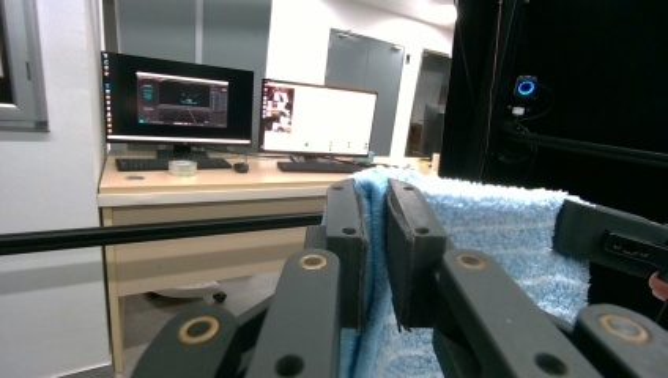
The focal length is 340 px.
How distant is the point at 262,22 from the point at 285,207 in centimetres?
102.4

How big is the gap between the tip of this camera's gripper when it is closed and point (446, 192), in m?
0.04

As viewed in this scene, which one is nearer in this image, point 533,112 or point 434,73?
point 533,112

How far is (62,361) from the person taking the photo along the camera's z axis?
3.753 feet

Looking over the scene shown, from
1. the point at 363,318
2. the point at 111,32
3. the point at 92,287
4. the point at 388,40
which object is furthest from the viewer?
the point at 388,40

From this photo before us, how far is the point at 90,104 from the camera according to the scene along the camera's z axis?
3.256 feet

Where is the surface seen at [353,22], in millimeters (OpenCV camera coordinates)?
(243, -2116, 4330)

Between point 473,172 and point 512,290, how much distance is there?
4.897ft

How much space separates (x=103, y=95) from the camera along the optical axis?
133.5cm

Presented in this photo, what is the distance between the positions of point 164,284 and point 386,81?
4.24m

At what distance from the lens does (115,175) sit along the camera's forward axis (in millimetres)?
1191

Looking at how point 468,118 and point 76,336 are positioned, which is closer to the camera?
point 76,336

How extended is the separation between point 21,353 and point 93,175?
2.021 feet

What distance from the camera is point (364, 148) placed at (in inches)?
74.52

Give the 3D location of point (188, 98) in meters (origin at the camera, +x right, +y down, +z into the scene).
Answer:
(-0.639, -0.397, 1.487)

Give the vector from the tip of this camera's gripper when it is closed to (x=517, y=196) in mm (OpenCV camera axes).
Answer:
(74, -4, 41)

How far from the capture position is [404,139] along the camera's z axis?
5273mm

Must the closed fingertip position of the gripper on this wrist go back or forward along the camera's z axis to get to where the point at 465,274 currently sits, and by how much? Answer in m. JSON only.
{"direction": "back", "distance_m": 0.046}

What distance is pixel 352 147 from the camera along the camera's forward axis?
73.28 inches

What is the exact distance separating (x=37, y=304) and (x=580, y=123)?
1.91m

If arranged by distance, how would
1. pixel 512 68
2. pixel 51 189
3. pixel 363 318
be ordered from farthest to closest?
1. pixel 512 68
2. pixel 51 189
3. pixel 363 318

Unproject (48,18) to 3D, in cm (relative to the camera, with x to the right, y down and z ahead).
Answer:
(-75.7, -45.3, 89.8)

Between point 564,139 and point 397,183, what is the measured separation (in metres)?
1.40

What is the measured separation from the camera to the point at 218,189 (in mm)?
1241

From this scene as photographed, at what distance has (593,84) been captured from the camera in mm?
1164

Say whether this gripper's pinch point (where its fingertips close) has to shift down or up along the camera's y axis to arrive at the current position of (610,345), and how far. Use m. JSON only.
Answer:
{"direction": "down", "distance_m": 0.016}

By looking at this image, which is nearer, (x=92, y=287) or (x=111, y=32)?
(x=92, y=287)
